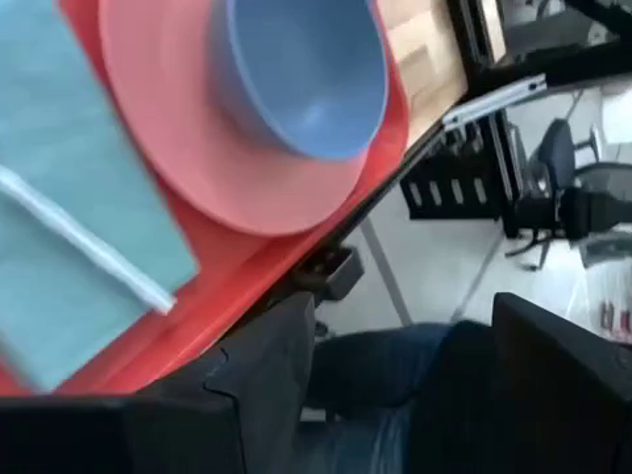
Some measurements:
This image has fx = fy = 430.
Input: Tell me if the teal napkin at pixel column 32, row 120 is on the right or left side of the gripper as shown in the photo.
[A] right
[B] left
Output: [B] left
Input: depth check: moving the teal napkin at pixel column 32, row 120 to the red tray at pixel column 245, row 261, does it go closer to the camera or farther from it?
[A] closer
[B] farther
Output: [B] farther
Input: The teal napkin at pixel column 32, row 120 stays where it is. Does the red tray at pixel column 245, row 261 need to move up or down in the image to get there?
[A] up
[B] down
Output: [A] up
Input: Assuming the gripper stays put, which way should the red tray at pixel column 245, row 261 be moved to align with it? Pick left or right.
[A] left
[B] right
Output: [B] right
